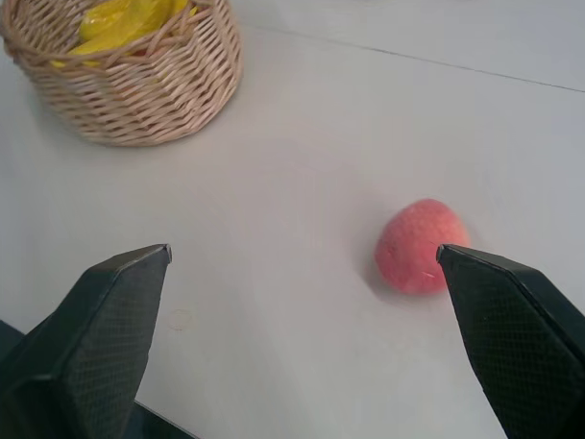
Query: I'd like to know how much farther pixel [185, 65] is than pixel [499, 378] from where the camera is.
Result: 23.7 cm.
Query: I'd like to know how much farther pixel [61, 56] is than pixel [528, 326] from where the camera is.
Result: 21.2 cm.
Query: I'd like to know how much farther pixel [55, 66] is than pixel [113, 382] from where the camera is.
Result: 21.9 cm.
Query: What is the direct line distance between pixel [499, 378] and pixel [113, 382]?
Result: 7.4 cm.
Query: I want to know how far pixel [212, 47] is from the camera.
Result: 32.8 cm.
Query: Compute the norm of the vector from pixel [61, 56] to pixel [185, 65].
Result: 9.1 cm.
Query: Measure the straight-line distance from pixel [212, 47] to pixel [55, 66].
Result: 12.5 cm.
